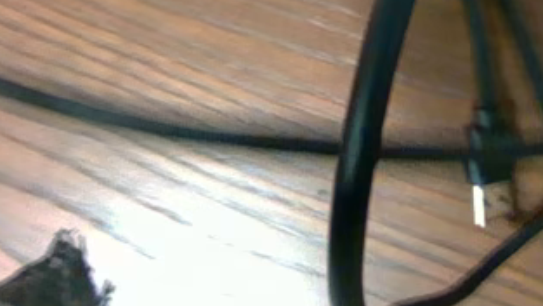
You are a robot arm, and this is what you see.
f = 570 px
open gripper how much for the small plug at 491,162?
Best guess: 1.4 centimetres.
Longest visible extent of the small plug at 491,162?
Around 3.4 centimetres, longest side.
